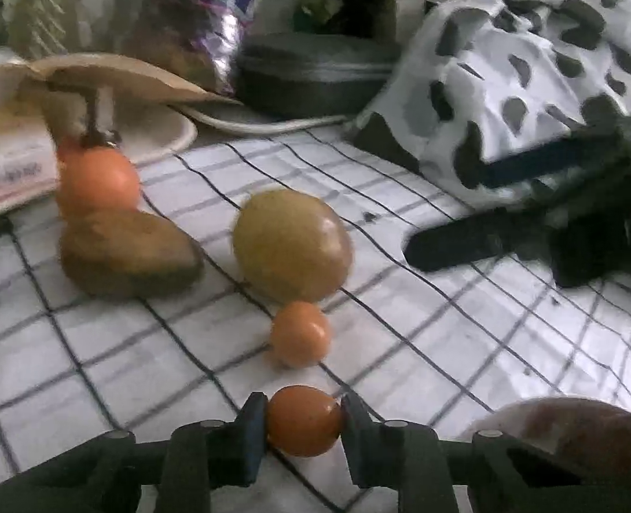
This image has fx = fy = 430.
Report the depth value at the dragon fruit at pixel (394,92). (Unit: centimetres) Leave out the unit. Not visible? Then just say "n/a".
n/a
Does the gap between the lens and the big yellow-brown mango at pixel (290,253) exceed 31 cm? Not visible? Then just say "n/a".
No
What distance is the checked counter at pixel (425,325) from the camera at in centimetres? Leave out the unit. Not visible? Then just say "n/a".
22.5
Locate a plate with one point. Not visible? Then just say "n/a".
(512,417)
please estimate depth for point (382,333)
(Unit: centimetres) Leave out the unit.
21.6
Which one is closer up, the small orange fruit at pixel (302,420) or point (466,204)? Not visible? Then just say "n/a".
small orange fruit at pixel (302,420)
